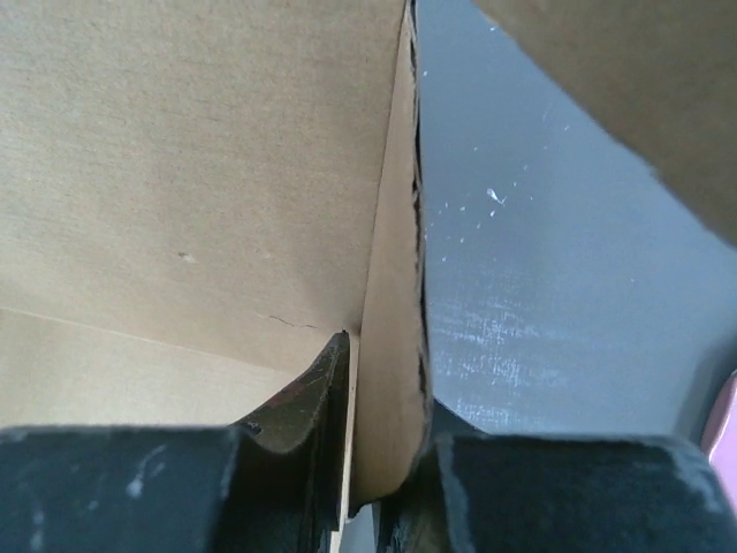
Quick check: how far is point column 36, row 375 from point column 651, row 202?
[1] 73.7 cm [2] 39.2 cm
[2] 39.2 cm
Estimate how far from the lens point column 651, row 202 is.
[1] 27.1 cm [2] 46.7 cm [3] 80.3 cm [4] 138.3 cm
[1] 27.1 cm
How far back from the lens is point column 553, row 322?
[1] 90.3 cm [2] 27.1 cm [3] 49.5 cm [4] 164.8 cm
[2] 27.1 cm
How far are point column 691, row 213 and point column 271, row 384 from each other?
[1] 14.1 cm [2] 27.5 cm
[2] 27.5 cm
